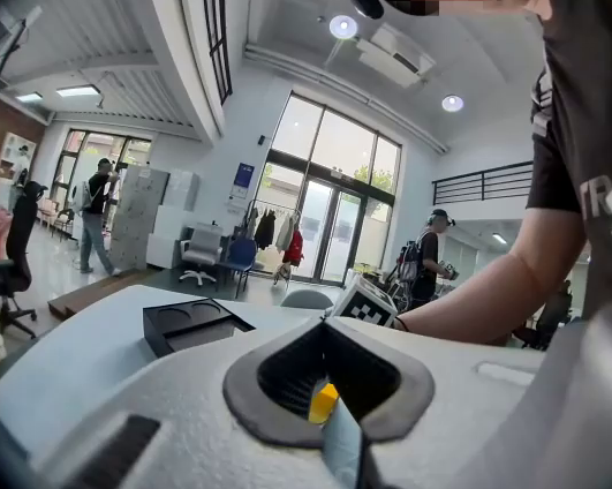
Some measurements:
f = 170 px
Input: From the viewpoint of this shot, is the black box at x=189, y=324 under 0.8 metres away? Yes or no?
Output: yes
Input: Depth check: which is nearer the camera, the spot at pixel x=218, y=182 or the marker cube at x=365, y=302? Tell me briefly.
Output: The marker cube at x=365, y=302 is nearer.
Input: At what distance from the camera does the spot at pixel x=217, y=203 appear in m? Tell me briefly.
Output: I'd estimate 3.13 metres.
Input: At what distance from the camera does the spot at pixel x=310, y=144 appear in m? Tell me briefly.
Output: 3.72 metres from the camera.
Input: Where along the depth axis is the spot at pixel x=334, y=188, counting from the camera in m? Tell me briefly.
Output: Its depth is about 4.03 metres.
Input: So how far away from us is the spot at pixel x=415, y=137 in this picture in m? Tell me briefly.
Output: 4.18 metres from the camera.
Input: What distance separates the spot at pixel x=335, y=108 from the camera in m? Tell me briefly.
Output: I'd say 3.77 metres.
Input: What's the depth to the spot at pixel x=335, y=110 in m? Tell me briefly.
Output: It's 3.80 metres away.
